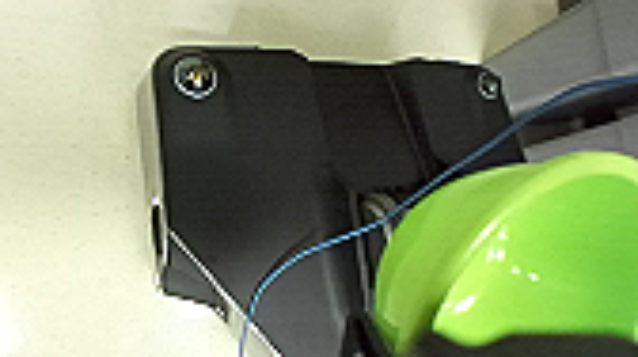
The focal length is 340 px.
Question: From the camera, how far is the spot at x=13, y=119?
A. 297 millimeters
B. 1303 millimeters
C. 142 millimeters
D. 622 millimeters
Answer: D

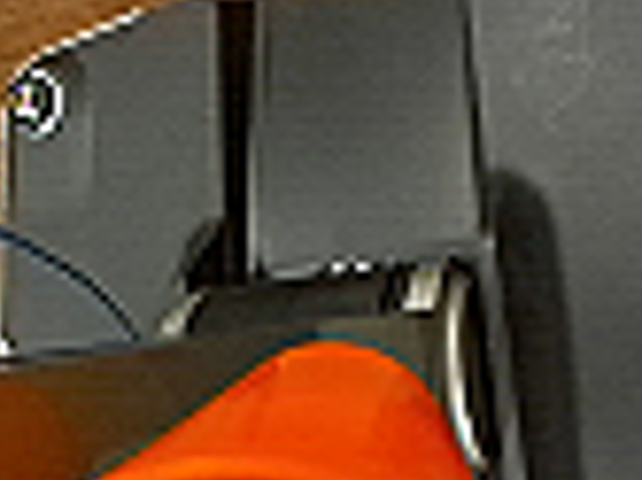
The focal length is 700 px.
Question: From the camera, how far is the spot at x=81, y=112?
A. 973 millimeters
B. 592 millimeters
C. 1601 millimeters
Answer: B

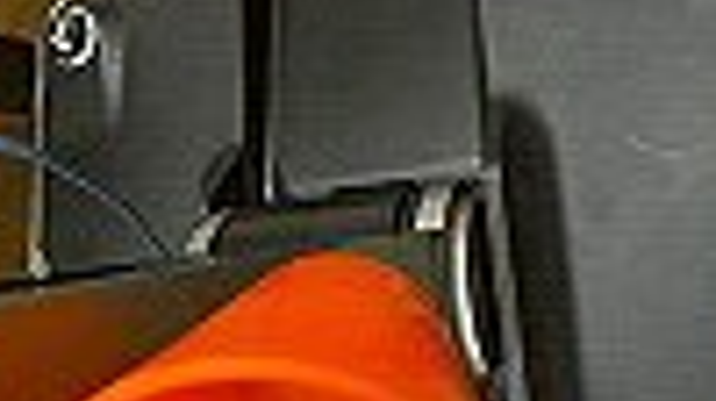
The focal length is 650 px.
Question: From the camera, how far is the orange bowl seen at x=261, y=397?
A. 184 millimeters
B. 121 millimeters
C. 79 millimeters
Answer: A

